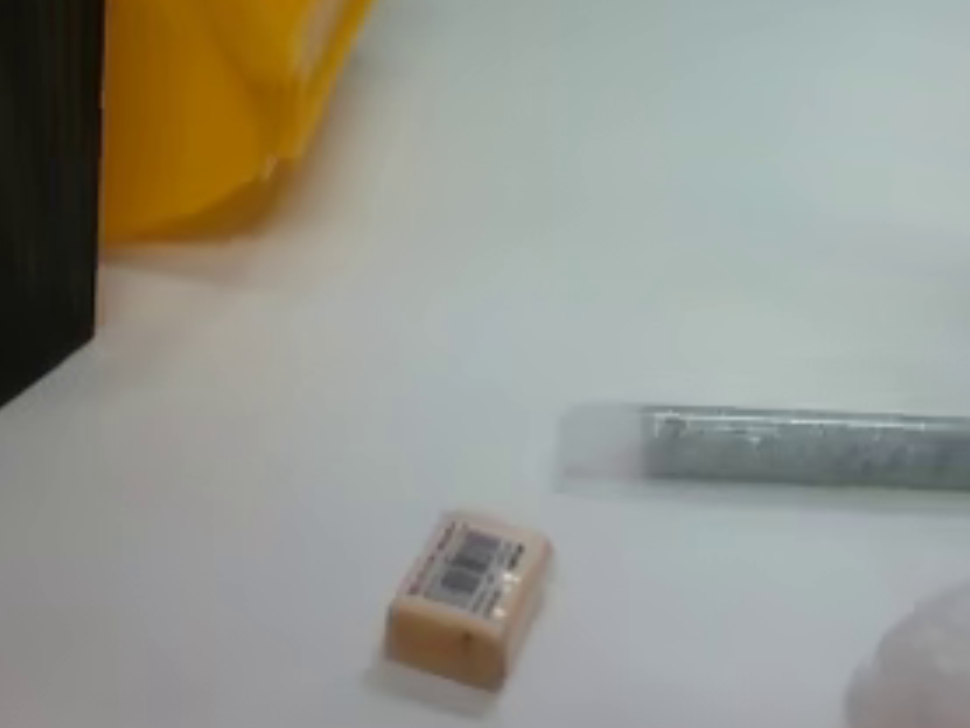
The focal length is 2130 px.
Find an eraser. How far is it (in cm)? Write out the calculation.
Location: (467, 603)
Endpoints: (407, 577), (534, 619)
Size in the image = √((534 − 407)² + (619 − 577)²) = 134 px
Real size ≈ 2.4 cm
Depth = focal length × real size ÷ size in the image = 2130 × 2.4 ÷ 134 = 38.1 cm
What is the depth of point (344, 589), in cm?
40.0
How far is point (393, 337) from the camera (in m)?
0.48
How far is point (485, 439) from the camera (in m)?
0.45
